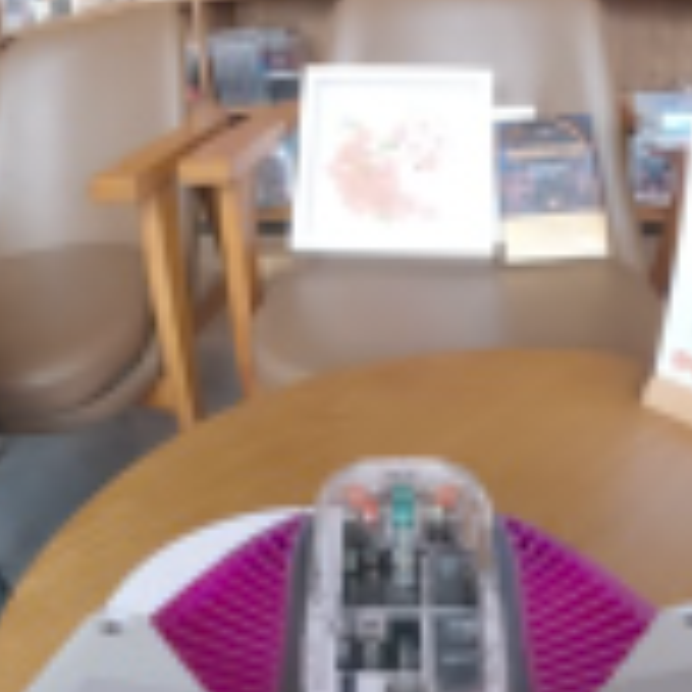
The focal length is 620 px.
I need to know which of point 117,552 and point 124,438 is farther from the camera.
=> point 124,438
What distance is point 167,103 from the camera at in inches? Leave out the unit.
=> 39.5
Point 688,367 — depth in inches? Leave out the unit.
=> 16.2
Let me check the distance from point 117,552 to point 431,360. (in inches) Leave out the unit.
=> 11.5
